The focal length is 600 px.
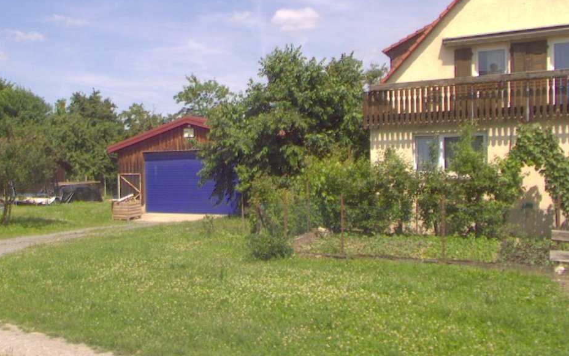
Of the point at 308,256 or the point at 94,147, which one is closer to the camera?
the point at 308,256

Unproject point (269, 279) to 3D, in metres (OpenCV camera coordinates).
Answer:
(-0.27, 1.63, 10.22)

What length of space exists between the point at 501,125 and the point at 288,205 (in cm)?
672

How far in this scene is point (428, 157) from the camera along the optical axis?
2007 cm

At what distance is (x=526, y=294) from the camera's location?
9.88 metres

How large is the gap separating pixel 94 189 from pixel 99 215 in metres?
14.6

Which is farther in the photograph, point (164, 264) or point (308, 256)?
point (308, 256)

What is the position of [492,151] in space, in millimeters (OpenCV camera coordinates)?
(5953, -739, 19074)

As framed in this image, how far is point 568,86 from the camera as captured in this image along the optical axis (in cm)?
1814

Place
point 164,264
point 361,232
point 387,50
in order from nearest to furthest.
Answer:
point 164,264
point 361,232
point 387,50

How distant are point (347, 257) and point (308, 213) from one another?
4.62 meters

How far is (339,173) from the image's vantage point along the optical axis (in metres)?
18.4

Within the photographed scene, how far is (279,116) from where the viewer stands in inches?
909

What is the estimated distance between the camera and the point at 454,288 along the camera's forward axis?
9871 millimetres

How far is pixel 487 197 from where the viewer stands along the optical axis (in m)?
19.1

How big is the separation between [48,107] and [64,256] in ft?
161

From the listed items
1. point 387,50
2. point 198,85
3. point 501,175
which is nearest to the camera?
point 501,175

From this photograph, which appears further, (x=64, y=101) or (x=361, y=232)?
(x=64, y=101)

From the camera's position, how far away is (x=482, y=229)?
18014mm

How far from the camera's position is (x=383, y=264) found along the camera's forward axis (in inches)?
480

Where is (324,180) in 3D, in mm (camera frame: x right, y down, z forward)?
(1070, 83, 17894)

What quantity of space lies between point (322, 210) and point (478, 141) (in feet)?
18.3

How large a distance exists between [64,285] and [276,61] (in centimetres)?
1827
